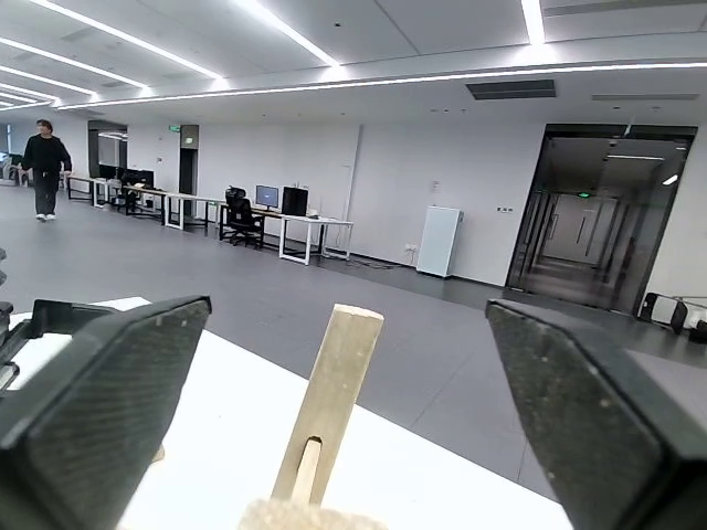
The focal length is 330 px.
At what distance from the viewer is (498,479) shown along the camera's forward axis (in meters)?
0.410

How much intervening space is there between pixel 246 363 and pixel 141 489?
0.917 ft

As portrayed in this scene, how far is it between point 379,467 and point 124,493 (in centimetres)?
39.6

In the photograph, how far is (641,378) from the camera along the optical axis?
0.184ft

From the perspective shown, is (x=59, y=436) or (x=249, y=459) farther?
(x=249, y=459)

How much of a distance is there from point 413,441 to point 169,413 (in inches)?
17.57

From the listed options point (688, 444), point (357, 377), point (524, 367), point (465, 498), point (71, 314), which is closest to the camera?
point (688, 444)

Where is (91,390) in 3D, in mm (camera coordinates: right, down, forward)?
(-41, 17, 53)

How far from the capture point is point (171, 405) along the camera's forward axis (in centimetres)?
8.0

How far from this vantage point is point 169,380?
0.077 m

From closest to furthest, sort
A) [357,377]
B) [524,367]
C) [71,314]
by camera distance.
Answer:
[524,367], [357,377], [71,314]

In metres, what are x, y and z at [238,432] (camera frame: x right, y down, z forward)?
(-0.145, 0.189, 0.430)

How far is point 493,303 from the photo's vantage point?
9.4 cm

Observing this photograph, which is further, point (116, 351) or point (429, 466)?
point (429, 466)

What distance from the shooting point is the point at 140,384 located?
66mm

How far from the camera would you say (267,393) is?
52.2 cm

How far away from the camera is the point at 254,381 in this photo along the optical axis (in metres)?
0.548

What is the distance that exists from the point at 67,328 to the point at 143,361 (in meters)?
0.264

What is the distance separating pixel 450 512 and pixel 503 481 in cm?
9.4

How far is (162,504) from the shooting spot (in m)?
0.318

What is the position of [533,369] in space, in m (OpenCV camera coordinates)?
(0.040, 0.019, 0.075)

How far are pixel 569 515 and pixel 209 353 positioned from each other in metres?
0.637

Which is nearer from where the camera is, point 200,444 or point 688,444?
point 688,444
